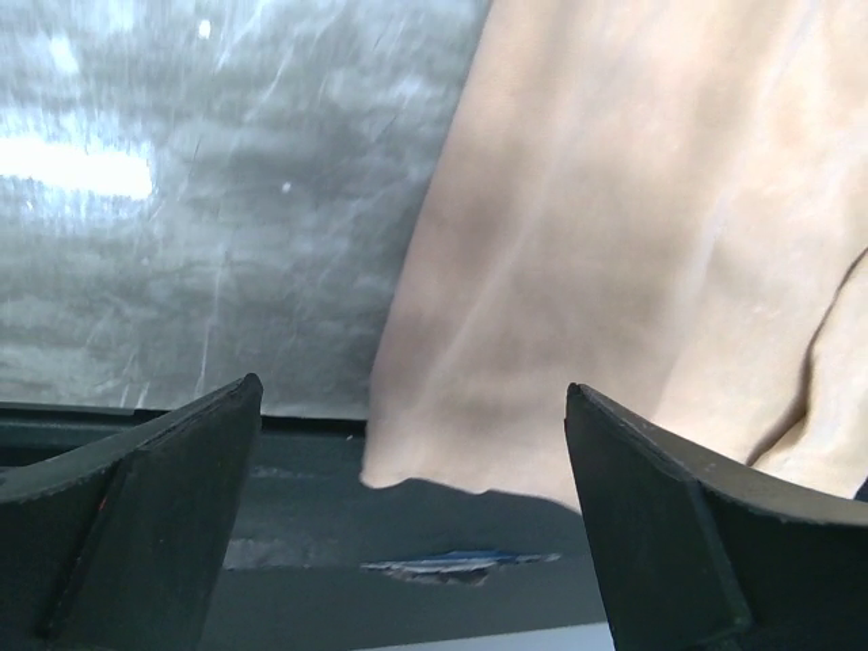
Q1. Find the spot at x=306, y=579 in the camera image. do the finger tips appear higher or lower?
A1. higher

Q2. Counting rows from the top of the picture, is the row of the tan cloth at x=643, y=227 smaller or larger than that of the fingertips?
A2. smaller

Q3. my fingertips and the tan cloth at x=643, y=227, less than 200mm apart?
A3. yes

